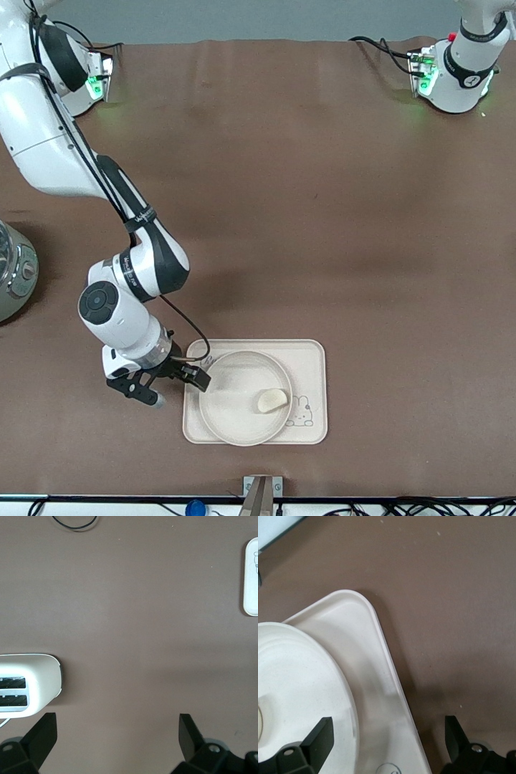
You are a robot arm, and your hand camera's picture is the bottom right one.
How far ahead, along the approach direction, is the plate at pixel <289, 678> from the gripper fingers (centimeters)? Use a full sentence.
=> Projected onto the approach axis, the distance from the fingertips to the plate at pixel <289, 678> comes to 5 centimeters.
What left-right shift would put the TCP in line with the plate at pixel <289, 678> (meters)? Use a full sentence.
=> The lateral shift required before the jaws line up with the plate at pixel <289, 678> is 0.11 meters left.
